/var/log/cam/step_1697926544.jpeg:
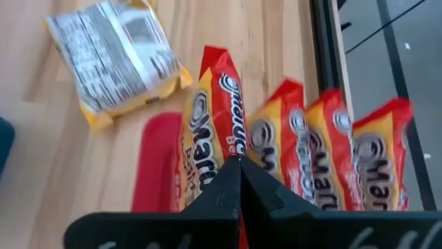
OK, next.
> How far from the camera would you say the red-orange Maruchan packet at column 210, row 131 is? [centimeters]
11.5 cm
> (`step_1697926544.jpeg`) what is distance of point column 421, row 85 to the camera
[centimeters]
127.3 cm
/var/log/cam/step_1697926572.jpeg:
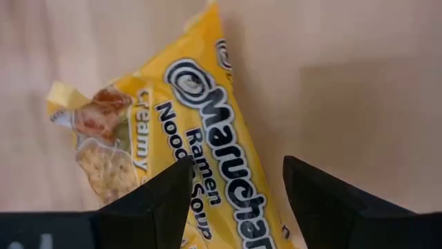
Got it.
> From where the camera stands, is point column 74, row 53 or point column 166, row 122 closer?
point column 166, row 122
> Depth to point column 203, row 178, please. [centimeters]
10.4 cm
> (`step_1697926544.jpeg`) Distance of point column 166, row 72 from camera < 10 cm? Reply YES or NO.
NO
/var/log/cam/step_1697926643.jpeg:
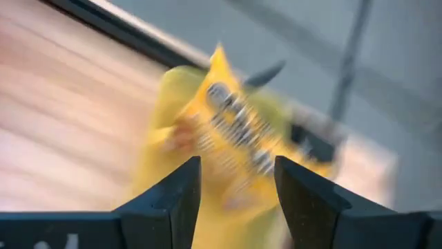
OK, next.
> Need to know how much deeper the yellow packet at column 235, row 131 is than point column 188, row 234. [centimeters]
12.4 cm
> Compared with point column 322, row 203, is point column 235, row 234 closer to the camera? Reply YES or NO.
NO
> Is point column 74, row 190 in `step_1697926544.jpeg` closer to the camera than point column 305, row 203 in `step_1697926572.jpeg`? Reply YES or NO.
NO
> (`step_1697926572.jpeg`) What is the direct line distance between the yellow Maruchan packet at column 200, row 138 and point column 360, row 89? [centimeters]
7.7 cm
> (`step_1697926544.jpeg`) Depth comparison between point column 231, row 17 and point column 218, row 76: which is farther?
point column 231, row 17
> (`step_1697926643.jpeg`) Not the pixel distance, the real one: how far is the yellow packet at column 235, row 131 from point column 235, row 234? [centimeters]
12.9 cm
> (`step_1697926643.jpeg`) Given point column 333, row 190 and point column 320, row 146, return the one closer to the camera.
point column 333, row 190
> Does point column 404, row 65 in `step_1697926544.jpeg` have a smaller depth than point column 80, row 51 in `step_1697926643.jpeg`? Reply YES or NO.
NO
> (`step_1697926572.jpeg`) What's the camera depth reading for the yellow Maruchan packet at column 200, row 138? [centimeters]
10.4 cm
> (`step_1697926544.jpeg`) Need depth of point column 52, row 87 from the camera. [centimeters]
23.4 cm
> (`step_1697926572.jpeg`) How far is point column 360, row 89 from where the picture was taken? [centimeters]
10.3 cm
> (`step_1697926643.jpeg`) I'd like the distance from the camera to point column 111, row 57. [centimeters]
25.5 cm
